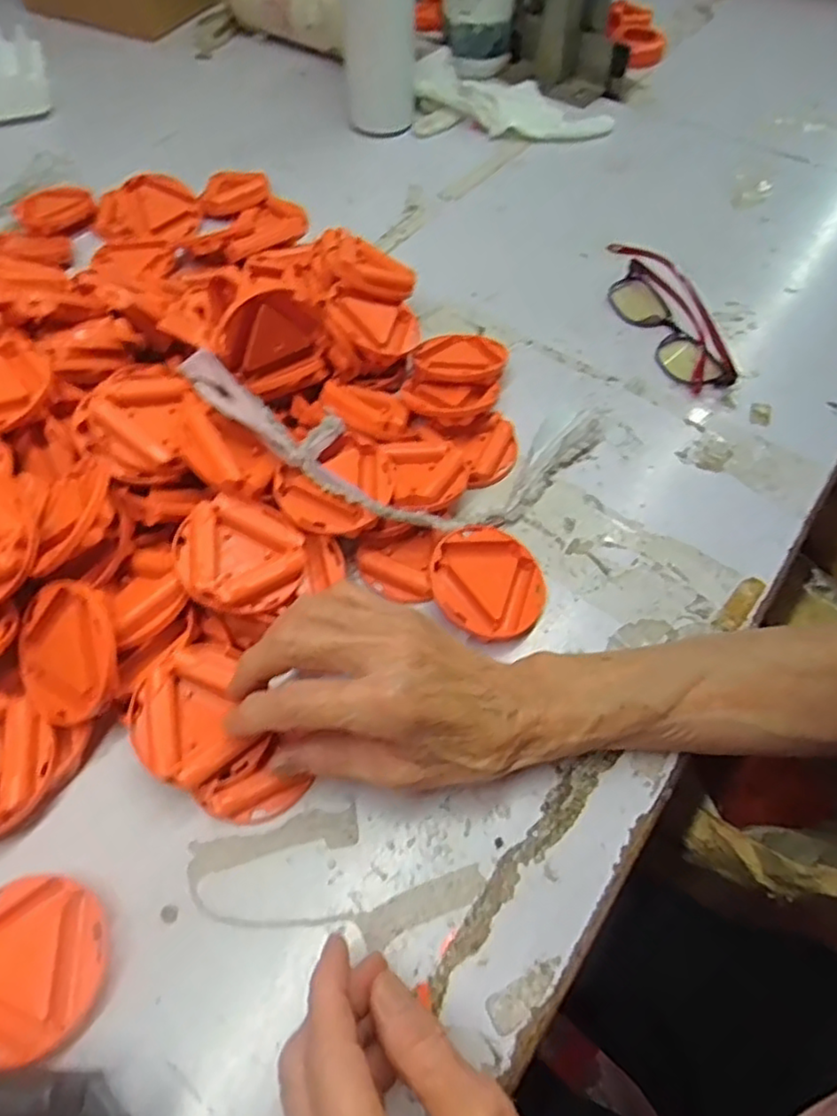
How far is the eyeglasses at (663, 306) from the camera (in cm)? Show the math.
Opposite edges: (609, 244), (726, 387)
True size ≈ 13.2 cm
Size in pixels = √((726 - 609)² + (387 - 244)²) = 185 px
Focal length ≈ 670 px
Depth = focal length · true size / size in pixels = 670 · 13.2 / 185 = 47.8 cm
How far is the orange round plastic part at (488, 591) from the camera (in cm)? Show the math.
Opposite edges: (430, 584), (545, 584)
True size ≈ 6.3 cm
Size in pixels = 545 - 430 = 115 px
Depth = focal length · true size / size in pixels = 670 · 6.3 / 115 = 36.7 cm
